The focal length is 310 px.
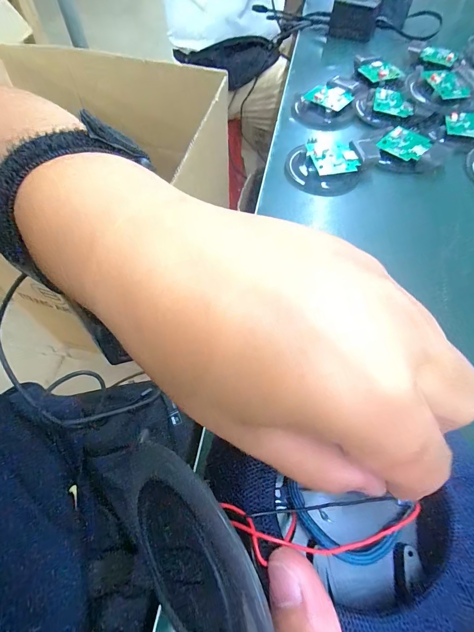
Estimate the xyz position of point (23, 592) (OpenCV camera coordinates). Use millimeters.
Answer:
(-182, 235, 266)

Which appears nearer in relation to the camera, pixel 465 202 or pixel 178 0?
pixel 465 202

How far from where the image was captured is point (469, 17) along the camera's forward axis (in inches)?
27.73

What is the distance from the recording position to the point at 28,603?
0.263 m

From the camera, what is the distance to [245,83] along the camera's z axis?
0.931 m

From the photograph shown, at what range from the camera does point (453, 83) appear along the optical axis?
42.5cm

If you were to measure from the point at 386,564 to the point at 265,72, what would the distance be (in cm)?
109.9

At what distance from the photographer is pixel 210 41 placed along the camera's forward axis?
2.853 ft

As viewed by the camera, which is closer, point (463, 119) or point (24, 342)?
point (463, 119)

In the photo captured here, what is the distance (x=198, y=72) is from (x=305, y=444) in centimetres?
75.3

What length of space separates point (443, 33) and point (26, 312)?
1.331 m

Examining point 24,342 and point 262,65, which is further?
point 24,342

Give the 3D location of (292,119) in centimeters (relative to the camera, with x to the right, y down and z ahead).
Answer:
(8.2, -28.8, 45.9)

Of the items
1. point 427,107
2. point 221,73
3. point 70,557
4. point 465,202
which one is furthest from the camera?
point 221,73

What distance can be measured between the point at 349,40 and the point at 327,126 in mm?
290

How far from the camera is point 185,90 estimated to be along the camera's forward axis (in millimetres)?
674

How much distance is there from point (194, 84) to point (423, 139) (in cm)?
49.3

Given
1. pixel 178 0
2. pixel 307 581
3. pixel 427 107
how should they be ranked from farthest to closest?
pixel 178 0, pixel 427 107, pixel 307 581

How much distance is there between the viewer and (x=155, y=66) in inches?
25.15

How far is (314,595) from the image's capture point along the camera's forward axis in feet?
0.322

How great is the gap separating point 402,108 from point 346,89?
0.280 feet

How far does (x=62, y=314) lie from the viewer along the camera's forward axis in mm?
1054

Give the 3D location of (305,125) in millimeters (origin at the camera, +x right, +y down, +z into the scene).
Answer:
(99, -277, 456)
